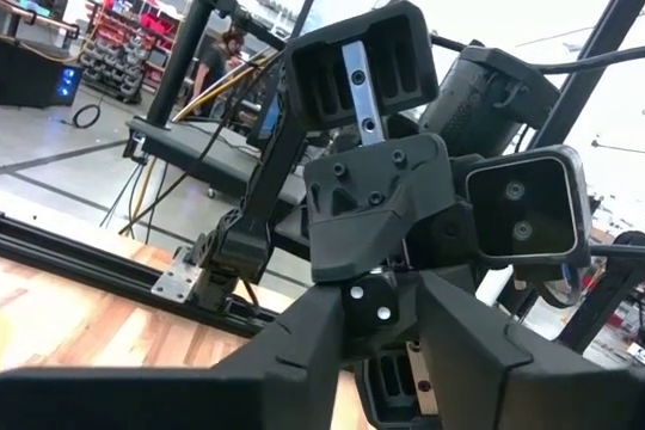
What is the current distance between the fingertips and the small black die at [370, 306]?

1.4 centimeters.

